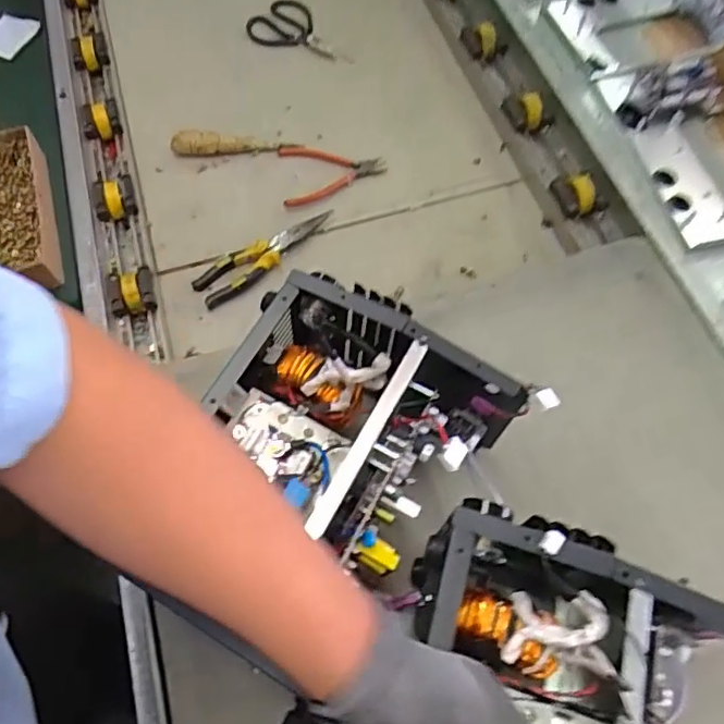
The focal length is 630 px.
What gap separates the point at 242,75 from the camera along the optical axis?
1074mm

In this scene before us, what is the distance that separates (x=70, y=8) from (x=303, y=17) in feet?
1.243

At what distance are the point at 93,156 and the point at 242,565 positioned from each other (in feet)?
2.317

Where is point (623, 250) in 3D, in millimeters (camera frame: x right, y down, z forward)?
(287, -124, 721)

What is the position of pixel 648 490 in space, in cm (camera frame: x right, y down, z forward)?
(27.0, 12.2, 62.9)

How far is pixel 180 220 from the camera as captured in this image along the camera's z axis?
80.7 cm

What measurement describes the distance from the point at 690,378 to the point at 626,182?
0.849 feet

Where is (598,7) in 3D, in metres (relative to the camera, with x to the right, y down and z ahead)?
(0.330, -0.502, 0.900)

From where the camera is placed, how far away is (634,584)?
17.02 inches

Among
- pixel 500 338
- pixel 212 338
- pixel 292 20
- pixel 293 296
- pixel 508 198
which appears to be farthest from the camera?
pixel 292 20

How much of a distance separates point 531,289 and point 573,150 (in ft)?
0.851

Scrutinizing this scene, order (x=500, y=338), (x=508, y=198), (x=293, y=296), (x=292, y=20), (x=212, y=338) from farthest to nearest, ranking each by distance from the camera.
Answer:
1. (x=292, y=20)
2. (x=508, y=198)
3. (x=212, y=338)
4. (x=500, y=338)
5. (x=293, y=296)

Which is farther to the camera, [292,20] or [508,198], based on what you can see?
[292,20]

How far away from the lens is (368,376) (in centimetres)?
51.1

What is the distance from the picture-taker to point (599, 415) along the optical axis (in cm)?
65.2

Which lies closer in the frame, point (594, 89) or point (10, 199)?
point (10, 199)

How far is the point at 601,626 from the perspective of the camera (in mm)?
430

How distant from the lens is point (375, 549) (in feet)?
1.502

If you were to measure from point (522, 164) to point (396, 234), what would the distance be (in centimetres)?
20.0

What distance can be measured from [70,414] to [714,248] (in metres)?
0.702

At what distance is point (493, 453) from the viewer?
63.4cm

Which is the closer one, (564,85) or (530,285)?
(530,285)

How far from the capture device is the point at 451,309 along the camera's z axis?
27.25 inches
